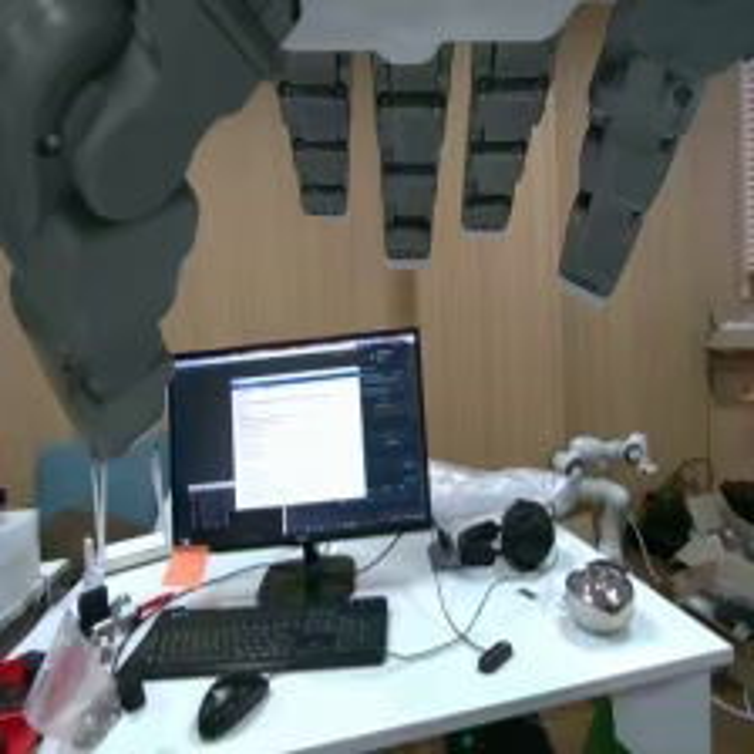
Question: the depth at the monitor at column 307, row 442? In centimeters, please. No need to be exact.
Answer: 97 centimeters

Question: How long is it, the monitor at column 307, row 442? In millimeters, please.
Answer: 530 millimeters

